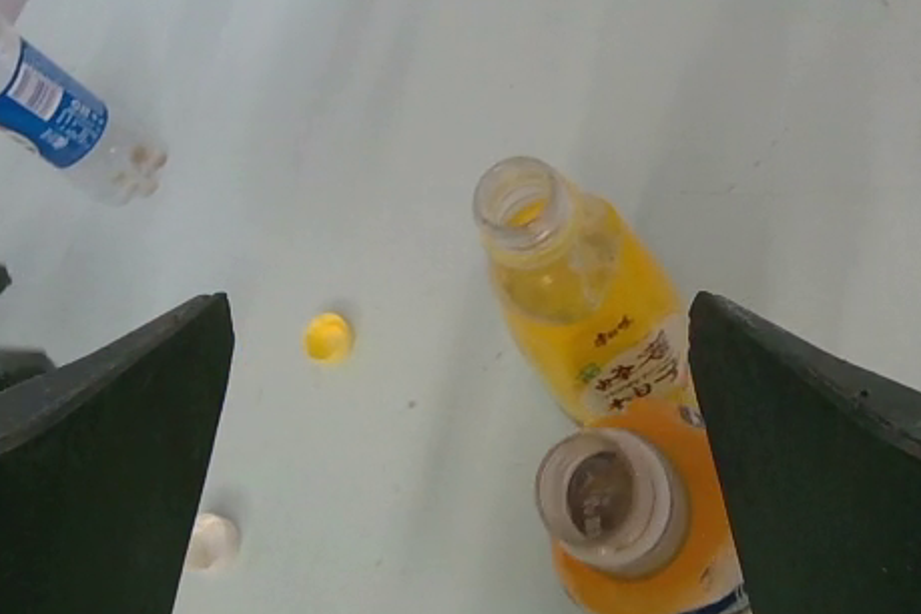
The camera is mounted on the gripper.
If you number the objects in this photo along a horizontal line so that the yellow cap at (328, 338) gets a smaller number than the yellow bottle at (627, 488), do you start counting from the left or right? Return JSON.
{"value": "left"}
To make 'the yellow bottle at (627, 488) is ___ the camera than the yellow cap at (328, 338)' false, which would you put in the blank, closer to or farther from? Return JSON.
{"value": "farther from"}
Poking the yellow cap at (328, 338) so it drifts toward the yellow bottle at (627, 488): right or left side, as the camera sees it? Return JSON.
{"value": "left"}
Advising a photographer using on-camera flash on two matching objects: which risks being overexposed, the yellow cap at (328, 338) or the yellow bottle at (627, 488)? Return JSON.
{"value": "the yellow bottle"}
